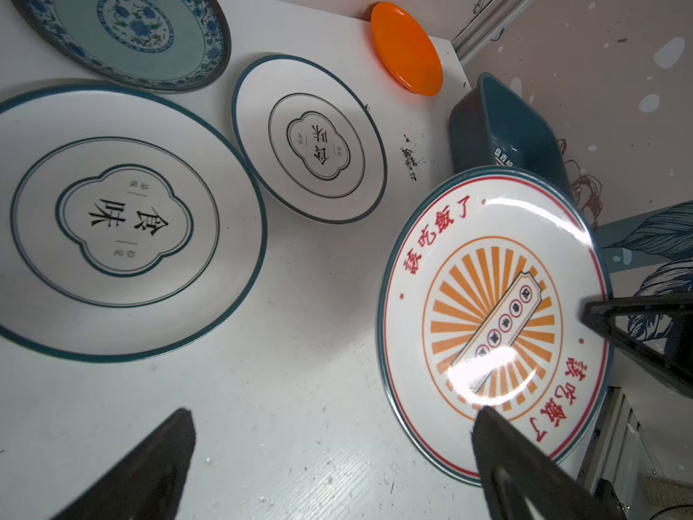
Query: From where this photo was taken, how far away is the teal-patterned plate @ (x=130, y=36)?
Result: 23.0 centimetres
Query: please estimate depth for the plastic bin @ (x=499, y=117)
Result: 52.8 centimetres
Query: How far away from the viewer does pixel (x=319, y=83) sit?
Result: 33.4 centimetres
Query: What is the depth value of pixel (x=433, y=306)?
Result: 17.9 centimetres
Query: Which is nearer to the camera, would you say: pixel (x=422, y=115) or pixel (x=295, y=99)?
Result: pixel (x=295, y=99)
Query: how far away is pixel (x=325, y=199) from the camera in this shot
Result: 30.8 centimetres
